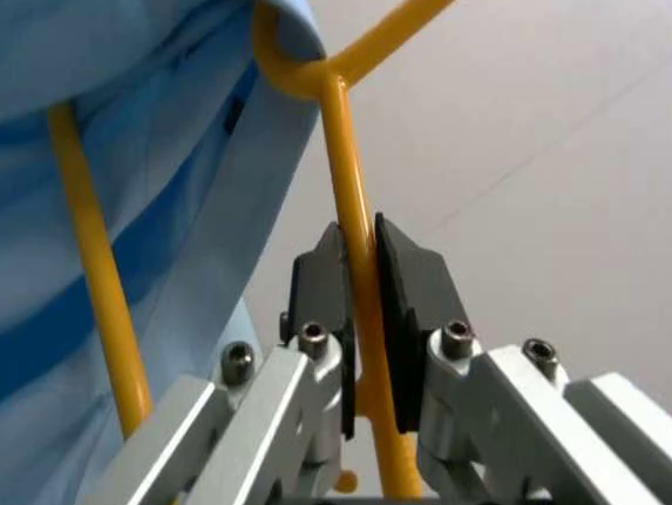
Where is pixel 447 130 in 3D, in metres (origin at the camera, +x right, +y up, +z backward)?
(0.222, 0.183, -0.770)

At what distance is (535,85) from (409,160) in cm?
28.8

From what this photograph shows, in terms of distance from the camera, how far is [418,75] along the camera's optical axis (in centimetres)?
81.8

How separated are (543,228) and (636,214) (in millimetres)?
159

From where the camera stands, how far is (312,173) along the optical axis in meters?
0.76

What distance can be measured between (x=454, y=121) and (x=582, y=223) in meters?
0.27

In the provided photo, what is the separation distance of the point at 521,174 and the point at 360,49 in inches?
27.01

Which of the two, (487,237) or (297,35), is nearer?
(297,35)

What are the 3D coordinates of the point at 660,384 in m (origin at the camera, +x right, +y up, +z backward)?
(0.497, -0.152, -0.595)

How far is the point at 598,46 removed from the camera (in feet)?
2.61

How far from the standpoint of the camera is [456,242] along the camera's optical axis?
69.6 cm

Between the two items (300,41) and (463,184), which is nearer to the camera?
(300,41)

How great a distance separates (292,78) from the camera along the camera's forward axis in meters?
0.14

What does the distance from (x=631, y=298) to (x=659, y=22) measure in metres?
0.47

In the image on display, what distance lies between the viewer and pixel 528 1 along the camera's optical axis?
85.0cm

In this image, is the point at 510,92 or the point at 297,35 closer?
the point at 297,35

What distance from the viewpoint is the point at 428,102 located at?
0.79 meters

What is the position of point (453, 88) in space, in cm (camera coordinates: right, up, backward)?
(24.3, 25.6, -80.0)

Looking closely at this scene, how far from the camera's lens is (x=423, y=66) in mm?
824

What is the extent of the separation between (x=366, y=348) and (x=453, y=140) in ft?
2.33

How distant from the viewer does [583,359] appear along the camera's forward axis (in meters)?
0.62
